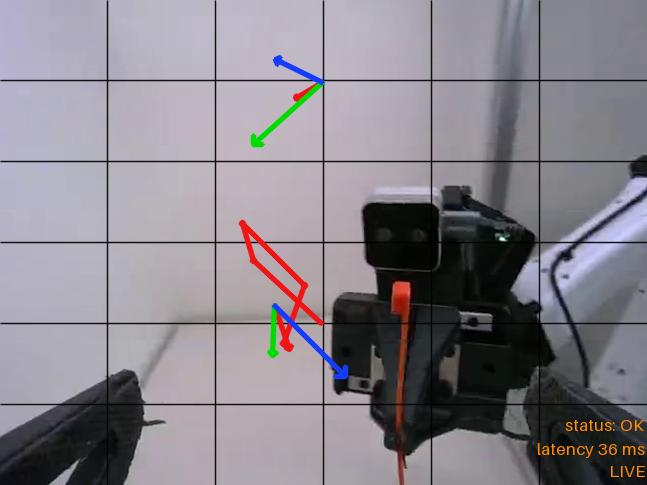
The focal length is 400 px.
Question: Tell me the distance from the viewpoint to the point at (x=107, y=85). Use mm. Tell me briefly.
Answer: Approximately 790 mm.

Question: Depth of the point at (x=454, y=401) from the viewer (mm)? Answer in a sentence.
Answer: The depth is 214 mm.

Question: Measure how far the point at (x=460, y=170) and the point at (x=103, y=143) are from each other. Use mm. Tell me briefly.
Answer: Around 756 mm.

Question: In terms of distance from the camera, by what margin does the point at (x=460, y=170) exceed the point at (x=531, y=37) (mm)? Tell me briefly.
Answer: Around 126 mm deeper.

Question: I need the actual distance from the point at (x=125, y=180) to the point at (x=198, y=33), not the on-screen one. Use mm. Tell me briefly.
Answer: Roughly 342 mm.

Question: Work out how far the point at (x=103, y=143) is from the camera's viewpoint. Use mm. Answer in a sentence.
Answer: It's about 770 mm away.

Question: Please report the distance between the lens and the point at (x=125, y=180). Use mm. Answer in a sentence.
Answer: I'd say 852 mm.

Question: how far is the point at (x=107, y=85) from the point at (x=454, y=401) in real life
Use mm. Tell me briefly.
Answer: Approximately 878 mm.

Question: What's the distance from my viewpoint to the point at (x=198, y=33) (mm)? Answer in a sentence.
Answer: It's roughly 775 mm from the lens.

